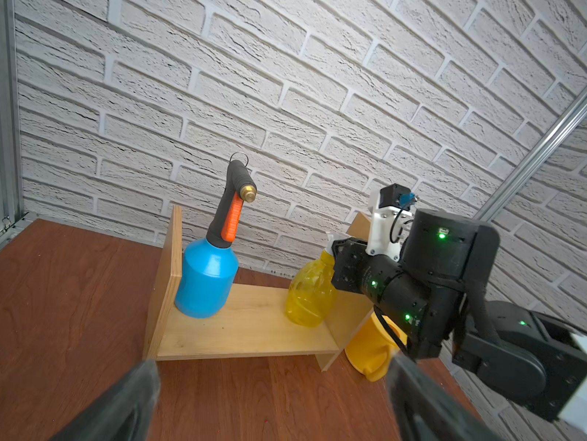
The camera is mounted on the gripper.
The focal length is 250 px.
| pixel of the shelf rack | (251, 328) |
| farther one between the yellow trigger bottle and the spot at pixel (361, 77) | the spot at pixel (361, 77) |
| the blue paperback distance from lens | not found |
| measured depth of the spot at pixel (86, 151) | 496 millimeters |
